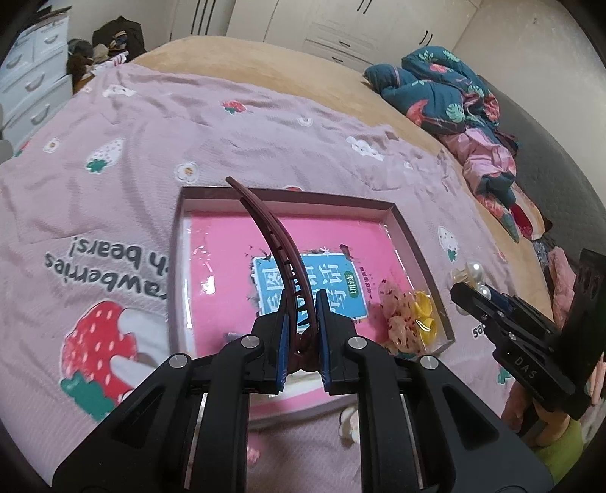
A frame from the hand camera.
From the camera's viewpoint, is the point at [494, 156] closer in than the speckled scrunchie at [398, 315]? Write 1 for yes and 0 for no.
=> 0
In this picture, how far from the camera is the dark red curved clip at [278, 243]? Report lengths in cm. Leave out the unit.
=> 10.3
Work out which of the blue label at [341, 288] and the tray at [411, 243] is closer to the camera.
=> blue label
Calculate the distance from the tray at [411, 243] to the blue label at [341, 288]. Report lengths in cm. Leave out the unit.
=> 13.7
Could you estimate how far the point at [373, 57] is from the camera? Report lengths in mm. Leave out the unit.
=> 1834
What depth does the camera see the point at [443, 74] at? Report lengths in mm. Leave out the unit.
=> 809
